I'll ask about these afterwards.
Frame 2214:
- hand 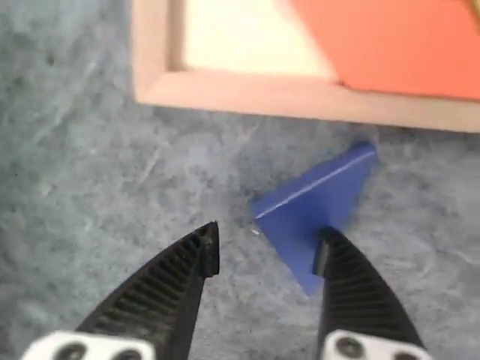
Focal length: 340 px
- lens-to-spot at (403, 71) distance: 94 mm
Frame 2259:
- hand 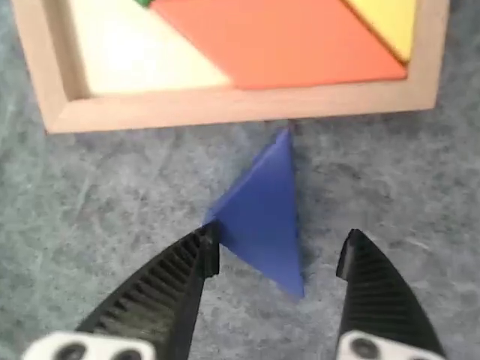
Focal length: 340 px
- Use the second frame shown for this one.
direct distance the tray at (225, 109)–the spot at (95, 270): 85 mm
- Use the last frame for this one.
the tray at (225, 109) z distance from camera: 103 mm
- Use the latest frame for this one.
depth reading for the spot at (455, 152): 115 mm
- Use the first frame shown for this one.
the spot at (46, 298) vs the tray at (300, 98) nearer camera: the tray at (300, 98)
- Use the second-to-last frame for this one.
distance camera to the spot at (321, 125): 111 mm
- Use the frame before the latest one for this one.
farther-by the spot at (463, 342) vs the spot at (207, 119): 43 mm
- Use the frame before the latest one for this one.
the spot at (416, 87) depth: 96 mm
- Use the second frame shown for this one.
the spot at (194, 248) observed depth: 108 mm
